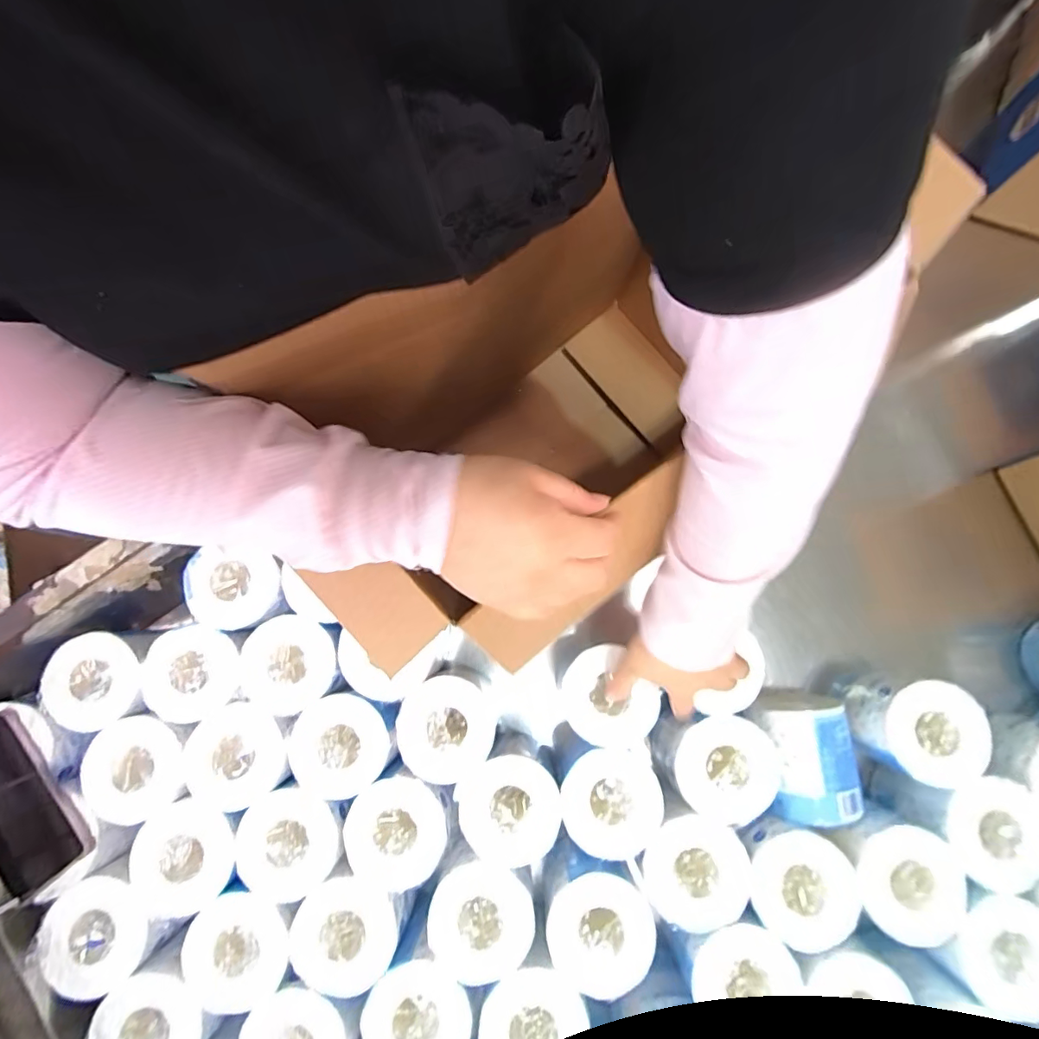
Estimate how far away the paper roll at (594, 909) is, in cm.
49.9
